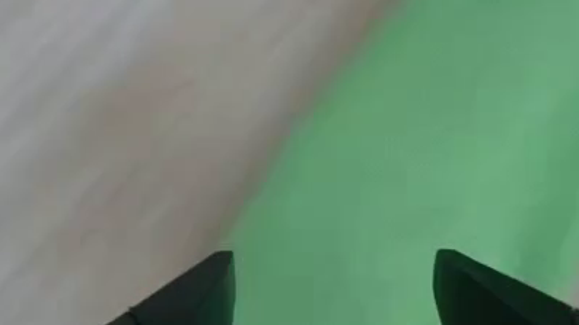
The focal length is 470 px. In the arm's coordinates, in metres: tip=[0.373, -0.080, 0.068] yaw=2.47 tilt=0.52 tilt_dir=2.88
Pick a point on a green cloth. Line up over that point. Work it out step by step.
Green cloth: at (476, 145)
Where the gripper would land: (231, 219)
Gap right in the picture ~ 0.109 m
Gap up in the picture ~ 0.024 m
Picture right, in the arm's axes = (cos(yaw), sin(yaw)) = (cos(2.47), sin(2.47)) = (-0.783, 0.622)
Picture up, in the arm's axes = (-sin(yaw), cos(yaw)) = (-0.622, -0.783)
Move = gap right * picture right + gap up * picture up = 0.109 * (-0.783, 0.622) + 0.024 * (-0.622, -0.783) = (-0.100, 0.049) m
Goal = tip + move = (0.373, -0.080) + (-0.100, 0.049) = (0.273, -0.031) m
Length of the move = sqrt((-0.100)**2 + 0.049**2) = 0.111 m
Lined up already (within 0.02 m)? 0.111 >= 0.02, so no
